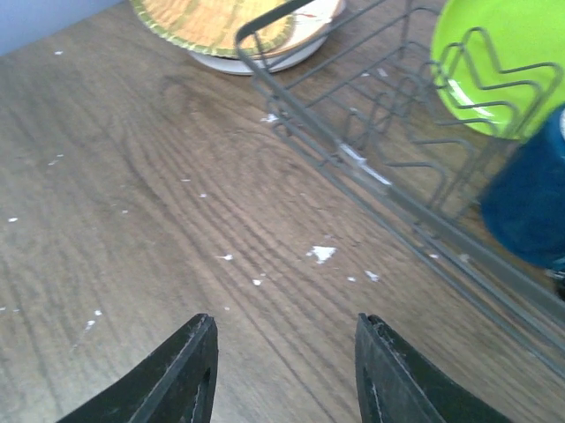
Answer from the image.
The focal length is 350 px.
Relative to the dish rack seen at 359,110, the gripper is on the left.
Which way the lime plate seen at 524,28 moves to reach the dish rack seen at 359,110, left or right in the image: left.
Sliding the dish rack seen at 359,110 over to the lime plate seen at 524,28 would move it in the image in this vertical direction: up.
